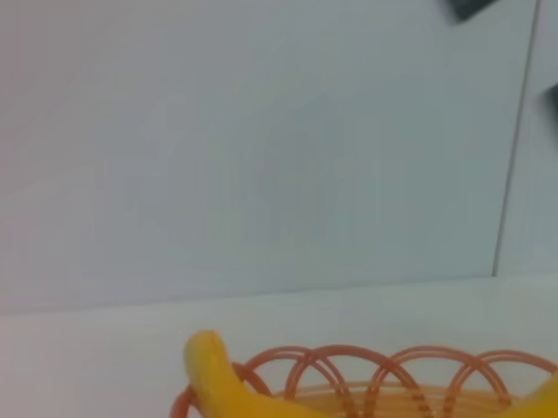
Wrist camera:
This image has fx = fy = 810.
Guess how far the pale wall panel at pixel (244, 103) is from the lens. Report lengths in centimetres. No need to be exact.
50 centimetres or so.
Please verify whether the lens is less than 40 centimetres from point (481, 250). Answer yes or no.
No
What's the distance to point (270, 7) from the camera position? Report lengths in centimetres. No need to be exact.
49 centimetres or so.
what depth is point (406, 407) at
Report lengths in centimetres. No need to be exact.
Looks like 29 centimetres.
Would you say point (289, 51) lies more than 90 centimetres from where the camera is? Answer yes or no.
No
